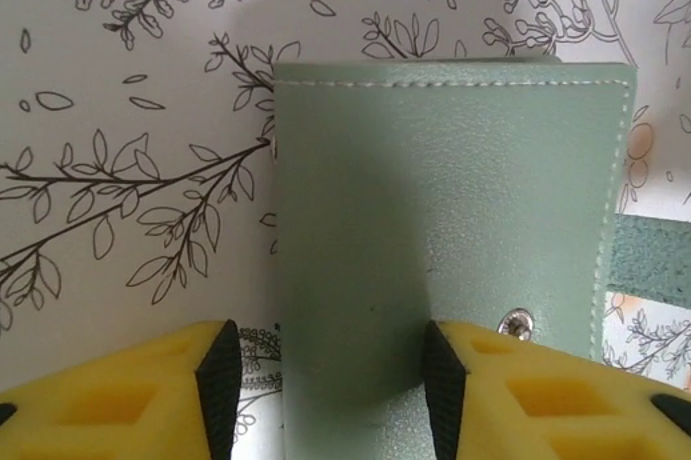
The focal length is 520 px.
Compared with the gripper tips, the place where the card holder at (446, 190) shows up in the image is higher.
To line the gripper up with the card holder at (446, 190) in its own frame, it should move 21 millimetres to the right and 25 millimetres up.
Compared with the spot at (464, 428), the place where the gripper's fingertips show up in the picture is higher.
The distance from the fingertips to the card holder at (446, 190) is 35 millimetres.
